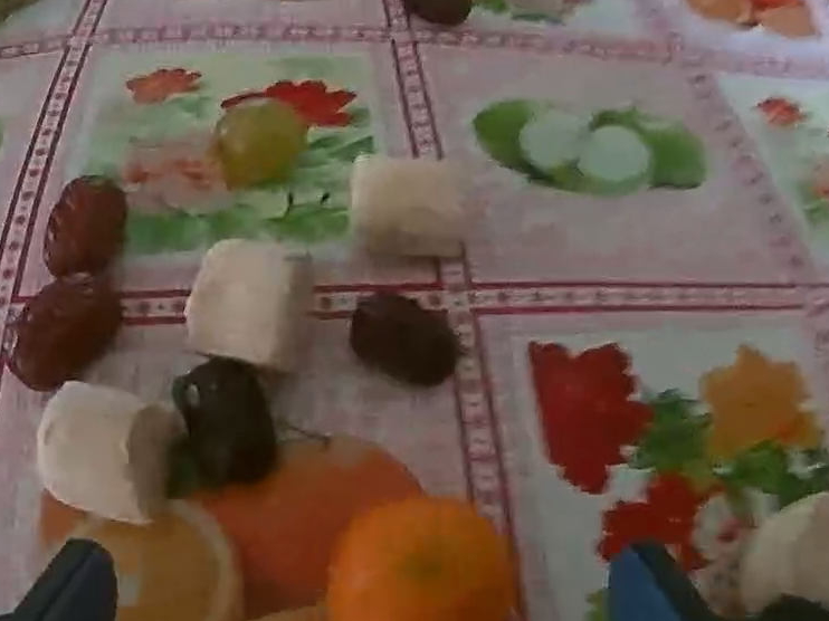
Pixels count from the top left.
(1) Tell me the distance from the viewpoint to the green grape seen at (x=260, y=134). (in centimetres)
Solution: approximately 18 centimetres
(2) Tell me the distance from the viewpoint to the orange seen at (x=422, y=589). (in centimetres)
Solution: approximately 11 centimetres
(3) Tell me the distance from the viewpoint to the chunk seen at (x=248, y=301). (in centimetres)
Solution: approximately 14 centimetres
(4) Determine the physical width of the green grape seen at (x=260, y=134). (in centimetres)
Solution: approximately 3 centimetres
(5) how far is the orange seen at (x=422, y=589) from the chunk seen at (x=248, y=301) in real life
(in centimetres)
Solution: approximately 7 centimetres
